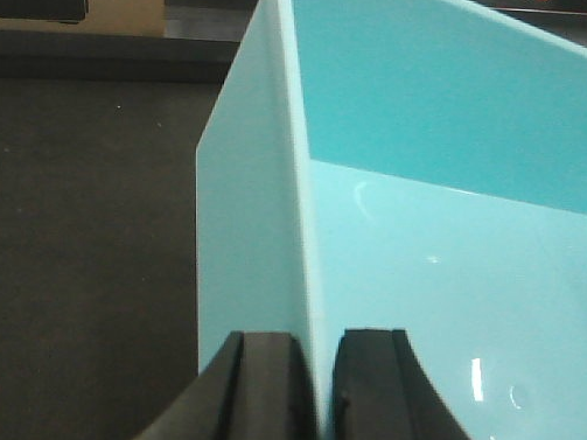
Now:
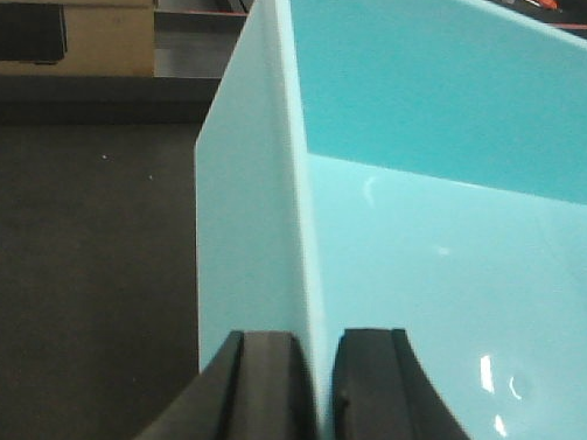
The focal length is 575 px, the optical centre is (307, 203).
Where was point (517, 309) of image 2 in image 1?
[514, 311]
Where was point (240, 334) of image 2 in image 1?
on the gripper
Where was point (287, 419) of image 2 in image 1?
on the gripper
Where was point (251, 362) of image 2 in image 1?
on the gripper
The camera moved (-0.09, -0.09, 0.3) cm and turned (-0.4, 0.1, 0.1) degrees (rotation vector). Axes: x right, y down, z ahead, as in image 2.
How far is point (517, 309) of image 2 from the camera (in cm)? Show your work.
Match in image 1: (514, 311)
Lens distortion: small
Corrected for the turn = (514, 311) rotated by (0.4, -0.1, -0.1) degrees = (513, 306)
Parallax in x = 513 - 517 = -4 px, too small to triangulate
Depth ≈ 27.8 cm
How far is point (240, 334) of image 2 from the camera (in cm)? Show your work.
Match in image 1: it moves with the camera, so can't triangulate
Depth ≈ 11.0 cm
